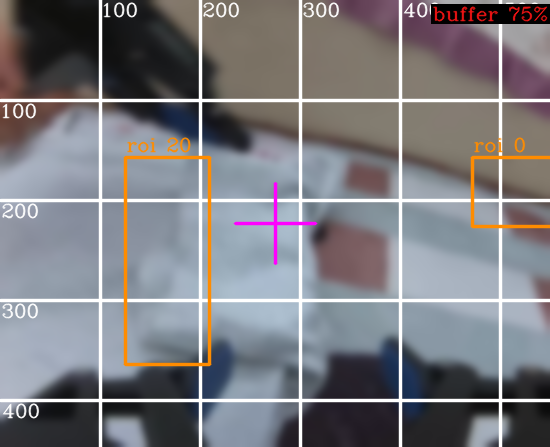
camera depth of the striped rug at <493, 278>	265 millimeters
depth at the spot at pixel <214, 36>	401 millimeters
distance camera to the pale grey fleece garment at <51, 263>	227 millimeters
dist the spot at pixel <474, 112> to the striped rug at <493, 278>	212 millimeters
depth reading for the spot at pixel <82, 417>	63 millimeters
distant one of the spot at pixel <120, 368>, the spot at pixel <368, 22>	The spot at pixel <368, 22>
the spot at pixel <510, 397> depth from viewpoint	69 millimeters
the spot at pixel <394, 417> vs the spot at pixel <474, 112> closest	The spot at pixel <394, 417>
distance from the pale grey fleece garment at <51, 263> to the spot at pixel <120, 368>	103 millimeters
